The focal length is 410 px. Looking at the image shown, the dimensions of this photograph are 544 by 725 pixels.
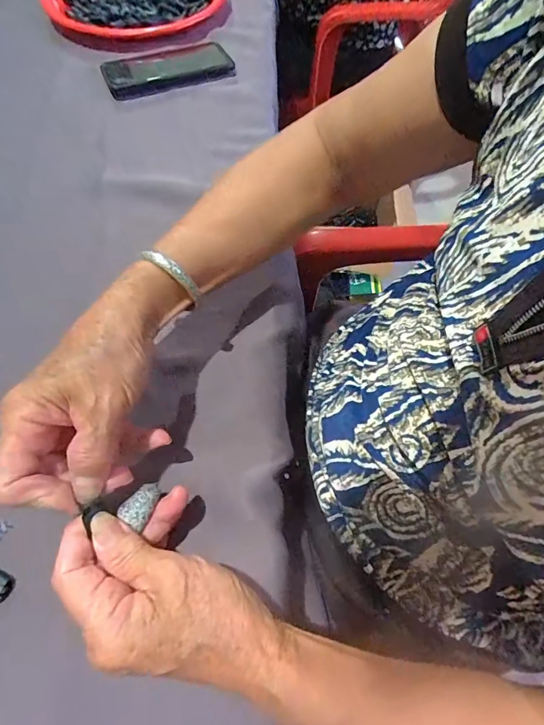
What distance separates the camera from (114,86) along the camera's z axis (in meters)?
0.506

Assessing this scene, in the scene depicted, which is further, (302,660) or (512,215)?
(302,660)

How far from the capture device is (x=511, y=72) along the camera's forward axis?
20.4 cm

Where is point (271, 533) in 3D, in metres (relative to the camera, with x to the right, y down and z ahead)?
(0.001, 0.116, 0.289)

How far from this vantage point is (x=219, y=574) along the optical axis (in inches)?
9.05

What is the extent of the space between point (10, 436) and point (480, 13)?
13.09 inches

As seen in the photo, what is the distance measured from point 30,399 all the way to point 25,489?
0.154ft

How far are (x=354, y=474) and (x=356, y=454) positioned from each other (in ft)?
0.055

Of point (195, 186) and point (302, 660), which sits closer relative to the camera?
point (302, 660)

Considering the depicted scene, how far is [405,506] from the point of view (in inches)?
10.82

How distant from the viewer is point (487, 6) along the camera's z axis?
199 millimetres

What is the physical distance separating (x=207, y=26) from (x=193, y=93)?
0.514 ft

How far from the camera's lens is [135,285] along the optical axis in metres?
0.260

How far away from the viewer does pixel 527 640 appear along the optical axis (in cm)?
27.1

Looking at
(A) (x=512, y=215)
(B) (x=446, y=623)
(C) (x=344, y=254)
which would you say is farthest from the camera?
(C) (x=344, y=254)

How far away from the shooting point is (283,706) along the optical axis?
20.8 centimetres

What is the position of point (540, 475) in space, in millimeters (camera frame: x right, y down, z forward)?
(119, 50, 177)

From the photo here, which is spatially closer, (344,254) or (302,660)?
(302,660)

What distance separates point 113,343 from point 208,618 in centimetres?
15.3

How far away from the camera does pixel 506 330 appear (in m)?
0.199

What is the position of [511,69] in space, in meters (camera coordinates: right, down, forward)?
(0.128, -0.156, 0.203)

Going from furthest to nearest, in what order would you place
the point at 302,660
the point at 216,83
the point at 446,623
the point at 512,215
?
1. the point at 216,83
2. the point at 446,623
3. the point at 302,660
4. the point at 512,215

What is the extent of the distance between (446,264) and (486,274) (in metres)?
0.040
